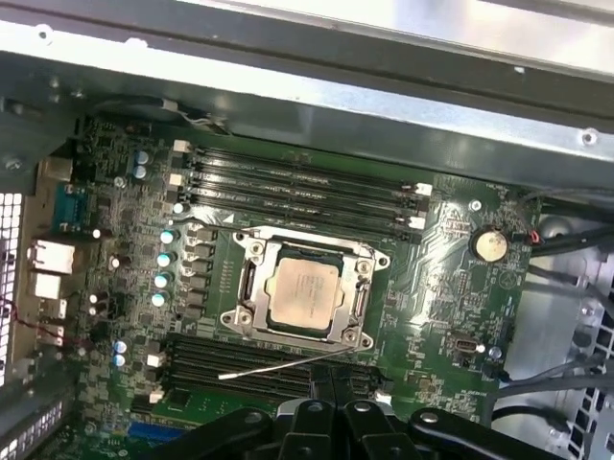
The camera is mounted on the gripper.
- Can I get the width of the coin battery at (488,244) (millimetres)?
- 25 millimetres.
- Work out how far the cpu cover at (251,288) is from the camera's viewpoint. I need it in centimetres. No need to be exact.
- 25 centimetres.
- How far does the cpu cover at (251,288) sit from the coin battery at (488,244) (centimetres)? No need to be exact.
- 15 centimetres.
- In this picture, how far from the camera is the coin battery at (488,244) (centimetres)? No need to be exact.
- 24 centimetres.
